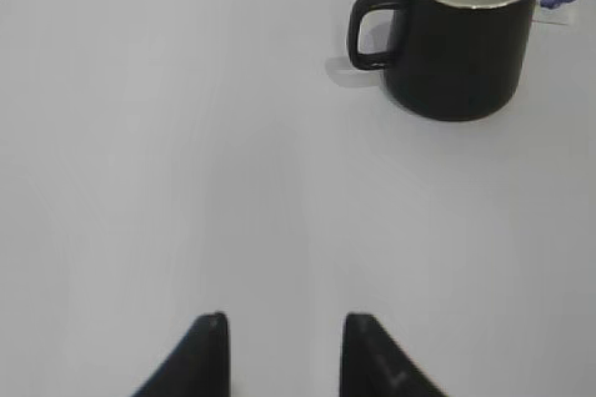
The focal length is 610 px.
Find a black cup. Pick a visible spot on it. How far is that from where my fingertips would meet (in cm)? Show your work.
Where the fingertips would meet: at (282, 375), depth ≈ 12.0 cm
Black cup: at (447, 26), depth ≈ 36.2 cm
Ahead = object depth − fingertip depth = 36.2 − 12.0 = 24.2 cm
Right of the fingertips ≈ 10.2 cm
Down from the fingertips ≈ -13.4 cm
Straight-line distance = √(ahead² + right² + down²) = √(24.2² + 10.2² + (-13.4)²) = 29.5 cm
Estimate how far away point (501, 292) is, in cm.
31.9
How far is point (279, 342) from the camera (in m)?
0.307
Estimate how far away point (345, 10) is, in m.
0.503
